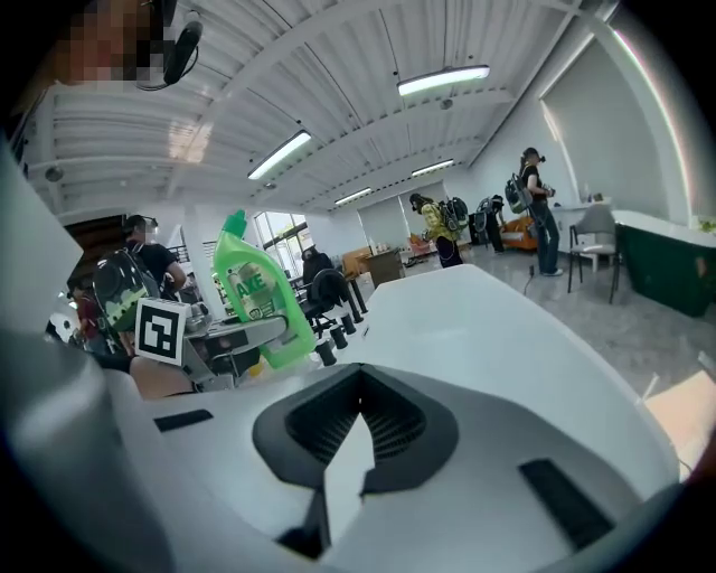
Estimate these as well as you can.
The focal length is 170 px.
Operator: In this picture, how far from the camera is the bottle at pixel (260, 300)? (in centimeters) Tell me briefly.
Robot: From the lens, the bottle at pixel (260, 300) is about 21 cm away.
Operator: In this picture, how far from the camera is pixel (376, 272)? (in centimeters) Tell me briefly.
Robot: From the lens, pixel (376, 272) is about 270 cm away.
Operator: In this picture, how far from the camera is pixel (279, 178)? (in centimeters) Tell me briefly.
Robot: From the lens, pixel (279, 178) is about 288 cm away.
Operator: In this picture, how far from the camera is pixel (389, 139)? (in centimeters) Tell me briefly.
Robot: From the lens, pixel (389, 139) is about 272 cm away.
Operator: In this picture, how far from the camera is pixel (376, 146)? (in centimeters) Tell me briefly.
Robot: From the lens, pixel (376, 146) is about 288 cm away.
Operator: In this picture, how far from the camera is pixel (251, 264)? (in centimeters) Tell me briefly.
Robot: From the lens, pixel (251, 264) is about 20 cm away.
